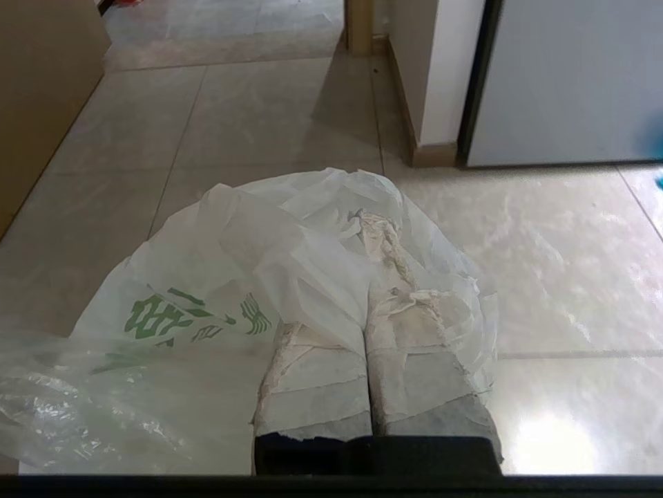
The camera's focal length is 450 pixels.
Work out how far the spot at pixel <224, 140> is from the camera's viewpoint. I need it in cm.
136.9
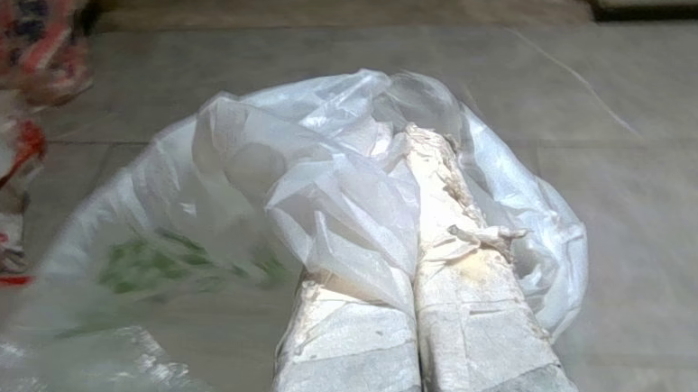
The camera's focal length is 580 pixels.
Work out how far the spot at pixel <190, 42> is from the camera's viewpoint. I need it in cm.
134.9
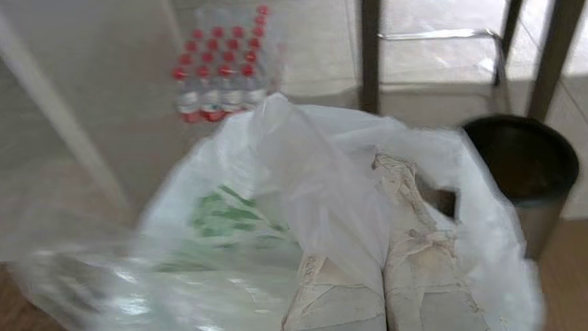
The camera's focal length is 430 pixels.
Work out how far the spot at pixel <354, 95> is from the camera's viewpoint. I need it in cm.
134.2
